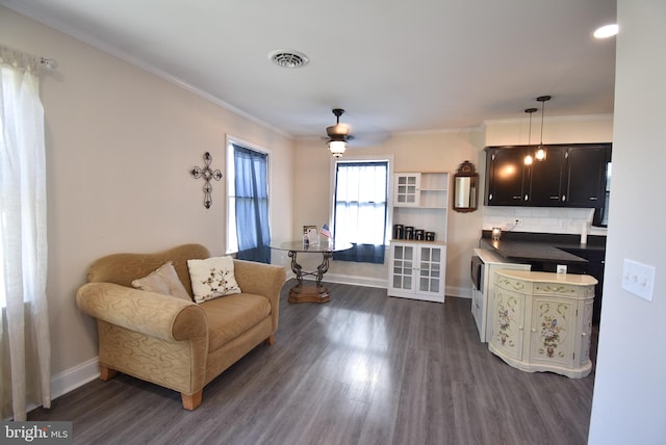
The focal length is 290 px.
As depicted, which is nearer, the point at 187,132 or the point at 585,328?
the point at 585,328

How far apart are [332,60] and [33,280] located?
8.50ft

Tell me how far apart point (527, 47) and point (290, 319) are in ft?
11.1

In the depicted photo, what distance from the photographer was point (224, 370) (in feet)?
7.34

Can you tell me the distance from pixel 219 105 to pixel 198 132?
51 cm

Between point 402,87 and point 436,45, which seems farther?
point 402,87

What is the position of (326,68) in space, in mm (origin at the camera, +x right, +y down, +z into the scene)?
(-59, -1355, 2521)

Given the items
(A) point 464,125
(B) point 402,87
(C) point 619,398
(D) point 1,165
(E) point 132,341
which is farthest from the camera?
(A) point 464,125

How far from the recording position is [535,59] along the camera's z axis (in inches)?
90.0

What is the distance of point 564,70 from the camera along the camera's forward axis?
245 cm

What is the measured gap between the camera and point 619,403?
3.74ft

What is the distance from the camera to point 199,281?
2.68 metres

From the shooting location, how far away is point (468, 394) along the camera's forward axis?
2.14 metres

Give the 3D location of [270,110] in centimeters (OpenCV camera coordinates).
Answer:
(-82, -145, 372)

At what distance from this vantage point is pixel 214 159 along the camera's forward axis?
11.0ft

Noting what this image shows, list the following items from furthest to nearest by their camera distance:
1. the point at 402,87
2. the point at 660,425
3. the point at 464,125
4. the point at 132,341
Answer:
the point at 464,125, the point at 402,87, the point at 132,341, the point at 660,425

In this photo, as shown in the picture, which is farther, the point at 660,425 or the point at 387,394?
the point at 387,394

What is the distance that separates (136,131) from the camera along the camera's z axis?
2.46 m

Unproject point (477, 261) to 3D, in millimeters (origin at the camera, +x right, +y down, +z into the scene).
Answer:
(1704, 461, 3398)

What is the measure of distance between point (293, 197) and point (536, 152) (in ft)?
12.2

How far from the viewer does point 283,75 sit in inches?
106

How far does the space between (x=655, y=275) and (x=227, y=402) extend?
2359mm

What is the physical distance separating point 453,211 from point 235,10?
12.3 ft
